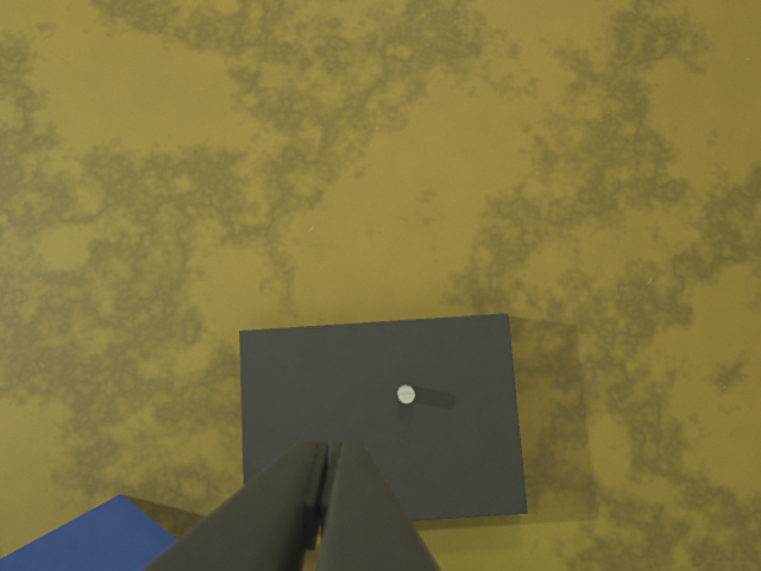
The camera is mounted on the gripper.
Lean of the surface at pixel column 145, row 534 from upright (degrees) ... 0
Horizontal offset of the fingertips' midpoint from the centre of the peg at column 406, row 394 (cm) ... 2.0
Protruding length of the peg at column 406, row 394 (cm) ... 0.7
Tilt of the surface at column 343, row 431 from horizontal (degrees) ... 0
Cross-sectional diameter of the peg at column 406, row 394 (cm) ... 0.7
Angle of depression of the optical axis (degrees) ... 83
